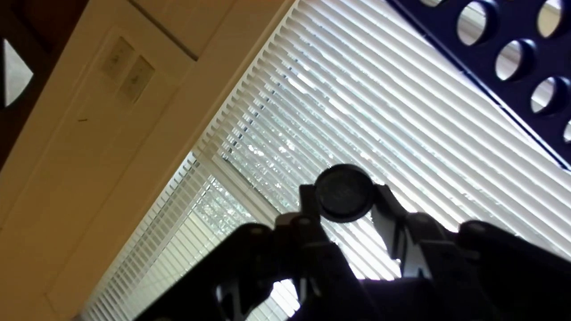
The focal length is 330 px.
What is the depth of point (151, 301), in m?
0.890
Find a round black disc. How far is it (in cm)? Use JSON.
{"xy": [343, 192], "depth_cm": 17.1}
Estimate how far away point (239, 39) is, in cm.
73.2
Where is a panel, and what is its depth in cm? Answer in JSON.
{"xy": [519, 91], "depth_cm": 19.7}
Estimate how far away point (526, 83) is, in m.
0.194
